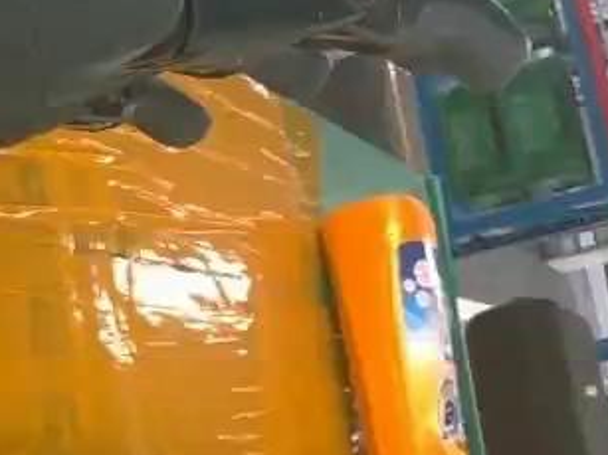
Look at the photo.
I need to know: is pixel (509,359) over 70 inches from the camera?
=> No
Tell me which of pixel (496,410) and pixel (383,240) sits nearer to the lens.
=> Pixel (383,240) sits closer.
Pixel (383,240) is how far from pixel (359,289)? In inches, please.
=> They're about 1.4 inches apart.
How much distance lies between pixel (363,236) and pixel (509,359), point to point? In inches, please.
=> It comes to 14.3 inches.
